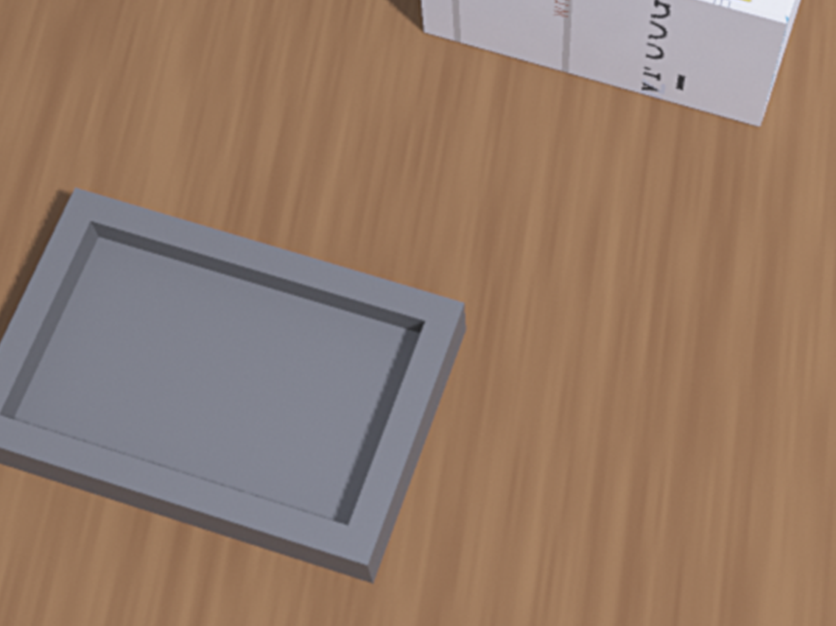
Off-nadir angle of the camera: 24°
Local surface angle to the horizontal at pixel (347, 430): 0°
